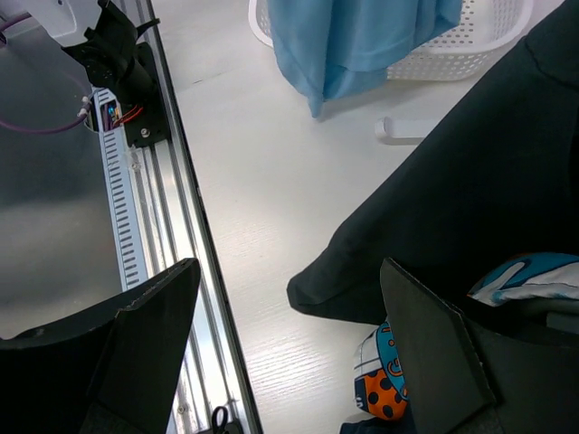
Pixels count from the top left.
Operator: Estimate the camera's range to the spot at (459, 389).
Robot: ~8.1 cm.
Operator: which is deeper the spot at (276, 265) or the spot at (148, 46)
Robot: The spot at (148, 46).
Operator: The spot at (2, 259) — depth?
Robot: ~53.8 cm.
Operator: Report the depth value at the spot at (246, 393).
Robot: ~42.5 cm.
